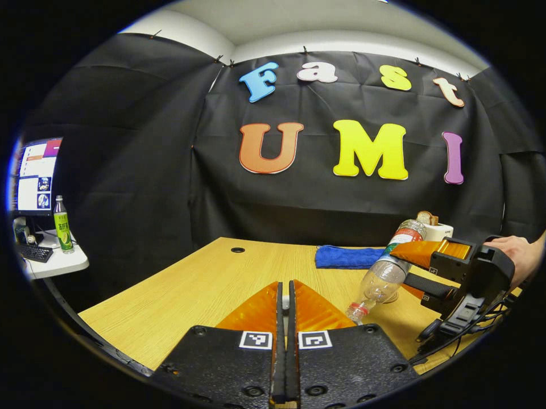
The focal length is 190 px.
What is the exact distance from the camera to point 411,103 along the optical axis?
1.924 feet

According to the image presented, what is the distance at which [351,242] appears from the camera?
70.7cm

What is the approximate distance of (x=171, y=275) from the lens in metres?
0.382

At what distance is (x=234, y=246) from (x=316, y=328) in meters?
0.657

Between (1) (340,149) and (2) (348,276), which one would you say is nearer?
(2) (348,276)

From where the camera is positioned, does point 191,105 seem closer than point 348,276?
No

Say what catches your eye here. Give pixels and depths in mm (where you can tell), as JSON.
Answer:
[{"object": "folded blue cloth", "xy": [349, 257], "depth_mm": 546}, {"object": "green bottle", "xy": [62, 224]}, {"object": "monitor", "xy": [36, 176]}, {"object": "slanted bottle", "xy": [386, 272]}]

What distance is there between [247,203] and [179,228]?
0.378 metres

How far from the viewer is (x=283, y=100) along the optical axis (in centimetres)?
81.1

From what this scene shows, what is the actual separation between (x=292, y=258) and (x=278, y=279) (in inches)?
6.65

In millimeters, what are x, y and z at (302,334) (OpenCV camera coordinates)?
(11, 64, 58)

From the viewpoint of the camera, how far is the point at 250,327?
0.071 m

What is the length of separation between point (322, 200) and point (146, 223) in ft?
2.548

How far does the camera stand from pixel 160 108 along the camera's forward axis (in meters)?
0.647

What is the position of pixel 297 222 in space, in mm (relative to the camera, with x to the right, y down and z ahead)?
(104, 88, 756)

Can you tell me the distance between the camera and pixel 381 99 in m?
0.641

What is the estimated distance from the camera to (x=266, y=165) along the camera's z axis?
2.627 ft

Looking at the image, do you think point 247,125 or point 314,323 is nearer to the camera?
point 314,323
